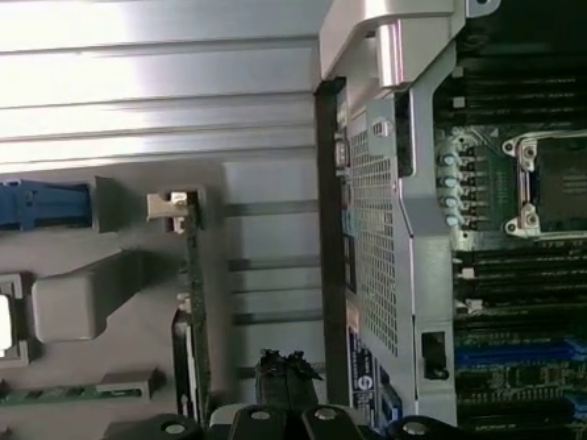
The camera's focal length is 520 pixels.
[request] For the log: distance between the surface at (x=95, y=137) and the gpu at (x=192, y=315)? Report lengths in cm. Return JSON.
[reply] {"answer_cm": 16}
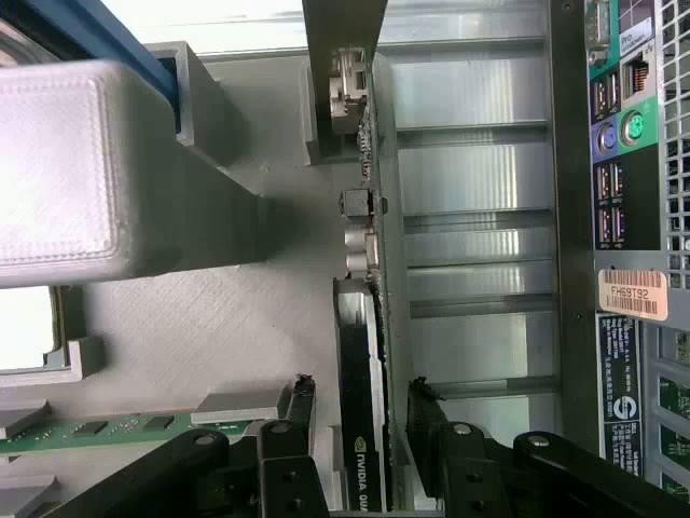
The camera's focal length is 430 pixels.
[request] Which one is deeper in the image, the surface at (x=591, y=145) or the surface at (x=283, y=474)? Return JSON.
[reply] {"answer": "surface at (x=591, y=145)"}
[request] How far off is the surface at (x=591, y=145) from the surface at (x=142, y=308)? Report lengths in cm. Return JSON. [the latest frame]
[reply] {"answer_cm": 26}
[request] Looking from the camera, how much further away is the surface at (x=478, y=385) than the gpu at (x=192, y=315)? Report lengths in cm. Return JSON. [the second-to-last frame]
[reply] {"answer_cm": 8}
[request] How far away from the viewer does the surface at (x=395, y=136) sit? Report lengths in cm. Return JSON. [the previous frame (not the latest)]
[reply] {"answer_cm": 23}
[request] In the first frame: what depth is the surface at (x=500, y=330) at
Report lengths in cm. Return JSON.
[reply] {"answer_cm": 37}
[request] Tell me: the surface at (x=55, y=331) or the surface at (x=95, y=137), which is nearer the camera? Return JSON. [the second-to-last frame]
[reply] {"answer": "surface at (x=55, y=331)"}
